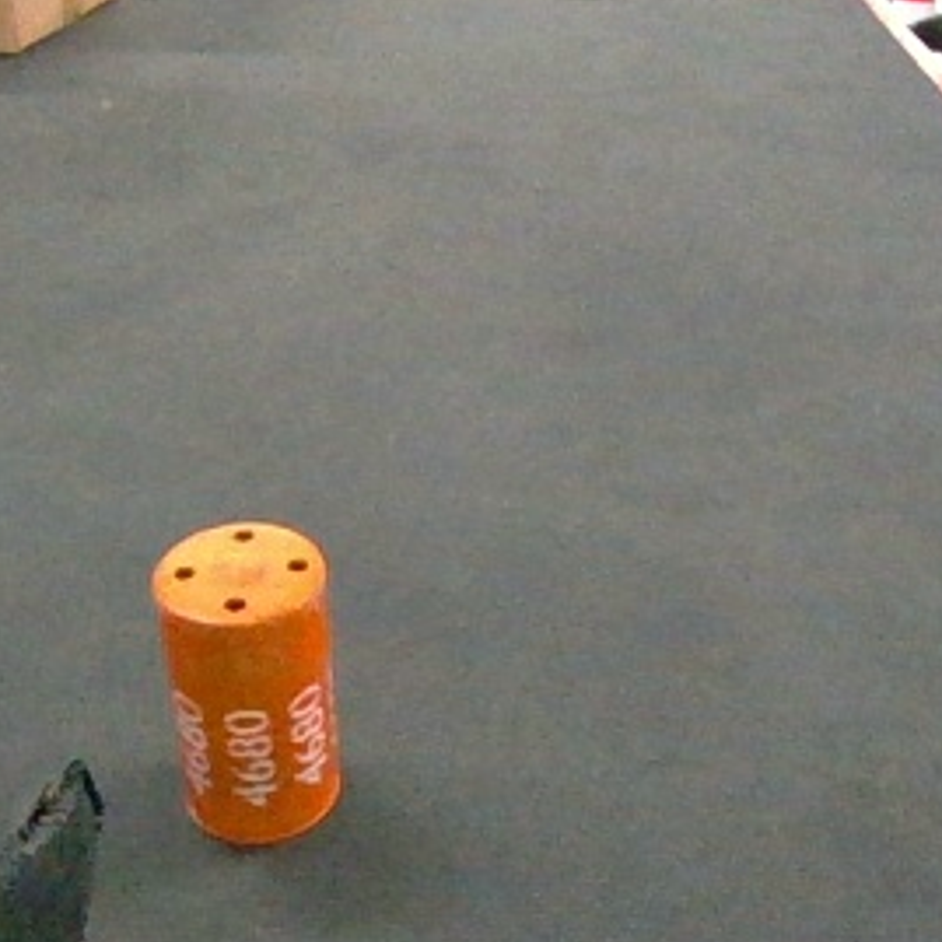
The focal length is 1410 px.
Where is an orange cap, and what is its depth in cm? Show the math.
Pixel: (239, 593)
Edge pixels: (231, 527), (281, 839)
Size in the image = sqrt((281 - 231)^2 + (839 - 527)^2) = 316 px
Actual size: about 8.8 cm
Depth = focal length * actual size / size in the image = 1410 * 8.8 / 316 = 39.3 cm
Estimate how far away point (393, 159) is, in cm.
94.5
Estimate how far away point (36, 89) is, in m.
1.06
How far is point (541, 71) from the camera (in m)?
1.14
